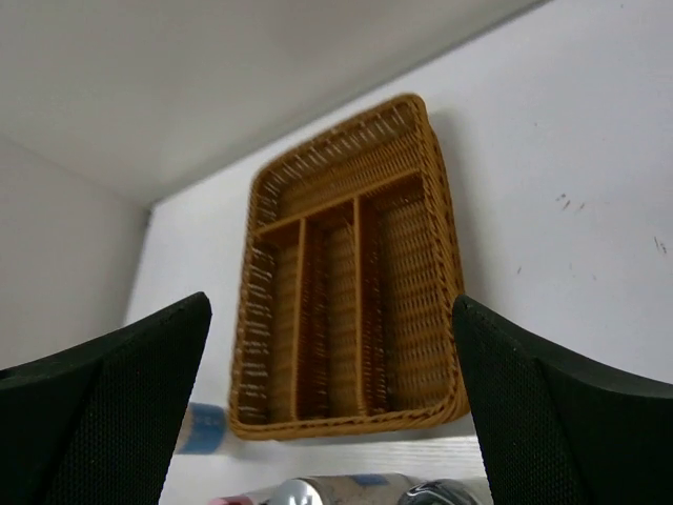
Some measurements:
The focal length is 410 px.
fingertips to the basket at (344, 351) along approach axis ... 14 cm
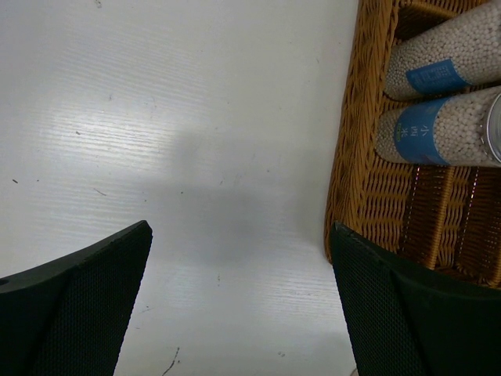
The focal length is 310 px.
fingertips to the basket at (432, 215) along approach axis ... 10 cm
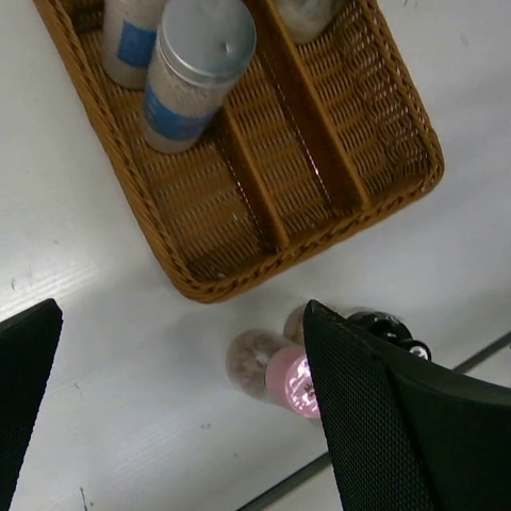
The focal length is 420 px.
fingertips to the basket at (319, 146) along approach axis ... 25 cm
